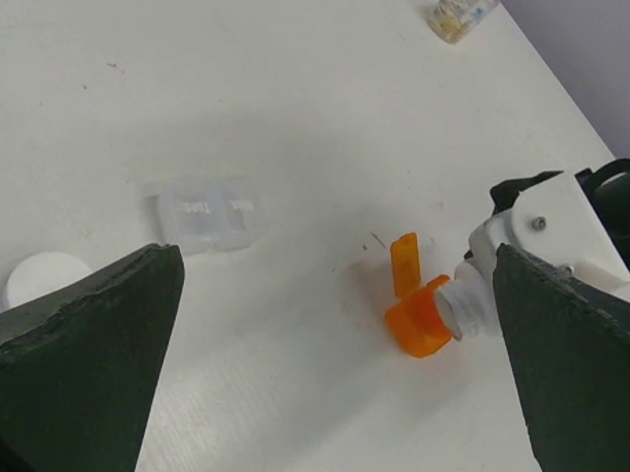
Prompt: which way to nudge the arm for the white disc, left or right
Response: left

